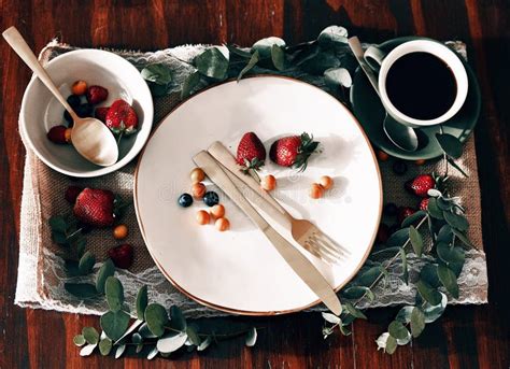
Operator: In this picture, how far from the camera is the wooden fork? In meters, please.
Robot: 1.32
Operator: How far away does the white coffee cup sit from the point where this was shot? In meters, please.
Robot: 1.30
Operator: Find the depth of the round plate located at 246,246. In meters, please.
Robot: 1.32
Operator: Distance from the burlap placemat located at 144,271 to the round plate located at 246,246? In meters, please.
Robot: 0.11
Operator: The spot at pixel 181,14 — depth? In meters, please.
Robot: 1.40
